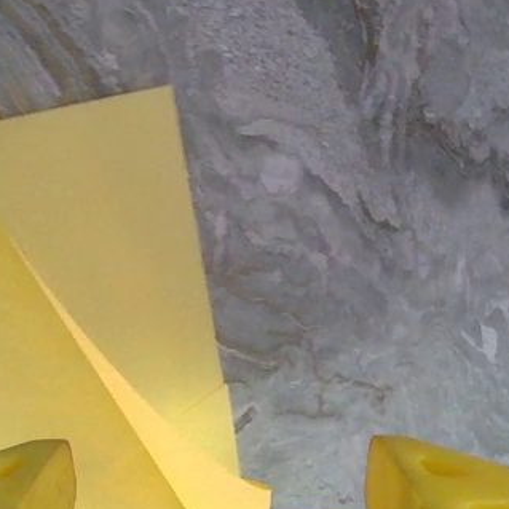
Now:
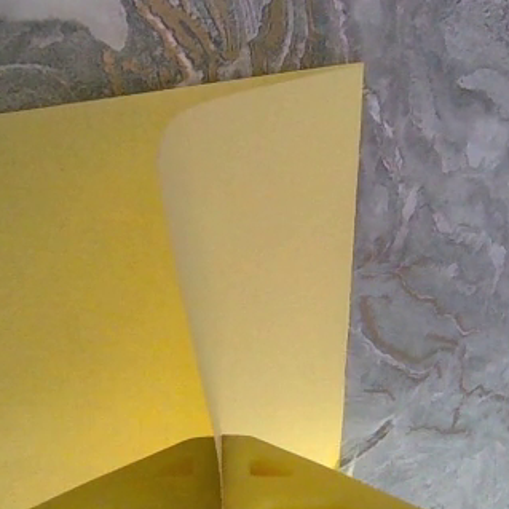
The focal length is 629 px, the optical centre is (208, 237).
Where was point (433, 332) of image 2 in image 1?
[273, 329]
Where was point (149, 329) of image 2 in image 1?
[9, 335]
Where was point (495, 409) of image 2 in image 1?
[361, 394]
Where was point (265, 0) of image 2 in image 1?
[57, 94]
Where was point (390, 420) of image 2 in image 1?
[252, 406]
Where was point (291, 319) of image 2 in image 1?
[132, 323]
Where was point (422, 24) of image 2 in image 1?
[193, 94]
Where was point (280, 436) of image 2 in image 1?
[145, 421]
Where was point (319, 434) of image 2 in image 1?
[184, 419]
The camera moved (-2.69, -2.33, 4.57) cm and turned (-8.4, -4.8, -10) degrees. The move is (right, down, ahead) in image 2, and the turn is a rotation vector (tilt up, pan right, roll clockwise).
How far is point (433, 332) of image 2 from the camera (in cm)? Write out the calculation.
In image 1: (273, 329)
Lens distortion: small
With the camera's turn undone = (273, 329) rotated by (8.4, 4.8, 10) degrees = (317, 252)
Shift in x = 317 − 433 = -116 px
Pixels from centre = 317 − 208 = 109 px
Depth = (focal length × move right − pixels from centre × move ahead) ÷ shift = (629 × (-2.69) − 109 × 4.57) ÷ (-116) = (-1692.01 − 498.13) ÷ (-116) = -2190.14 ÷ (-116) = 18.9 cm
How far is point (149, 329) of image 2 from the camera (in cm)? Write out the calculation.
In image 1: (9, 335)
Lens distortion: small
With the camera's turn undone = (9, 335) rotated by (8.4, 4.8, 10) degrees = (61, 211)
Shift in y = 211 − 329 = -118 px
Pixels from centre = 211 − 237 = -26 px
Depth = (focal length × move down − pixels from centre × move ahead) ÷ shift = (629 × (-2.33) − (-26) × 4.57) ÷ (-118) = (-1465.57 − (-118.82)) ÷ (-118) = -1346.75 ÷ (-118) = 11.4 cm
